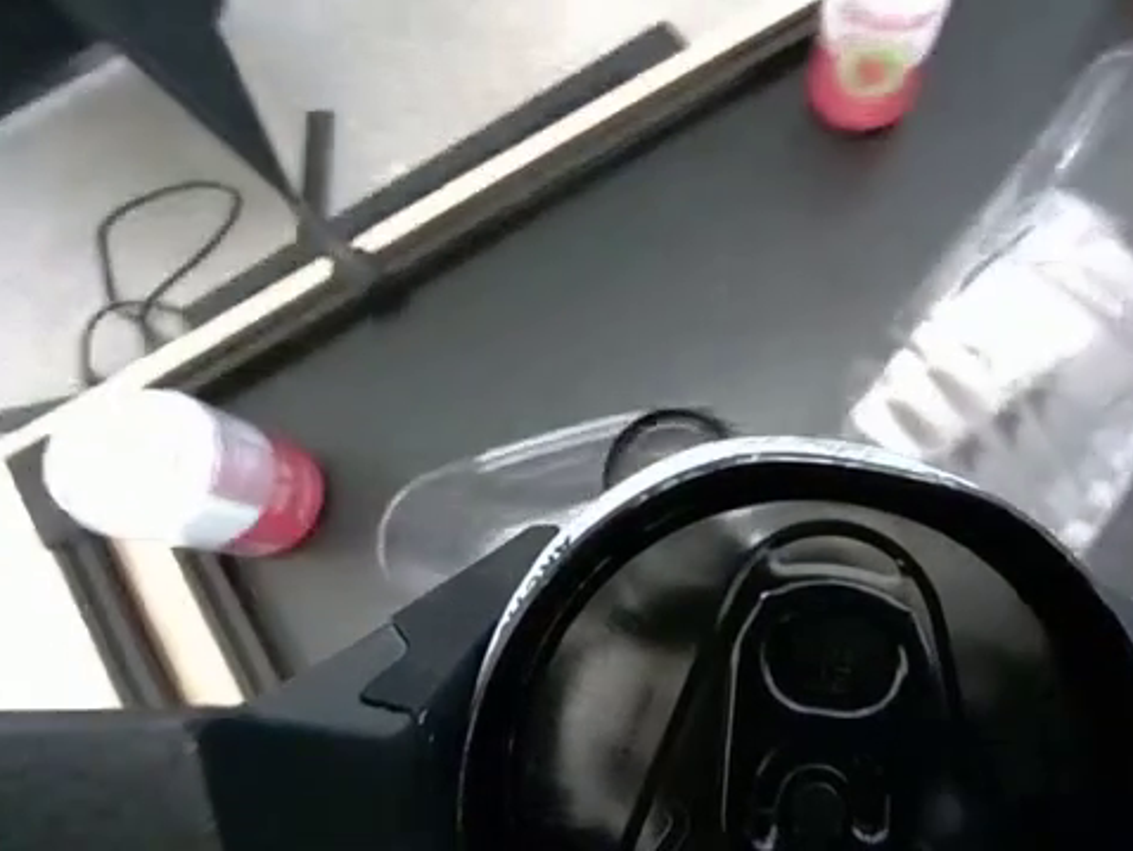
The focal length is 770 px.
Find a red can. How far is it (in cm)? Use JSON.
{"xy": [178, 472], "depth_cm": 32.5}
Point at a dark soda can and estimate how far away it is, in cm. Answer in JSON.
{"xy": [807, 638], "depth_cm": 7.8}
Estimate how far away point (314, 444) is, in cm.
44.4
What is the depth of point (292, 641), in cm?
41.6
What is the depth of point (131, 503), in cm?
31.5
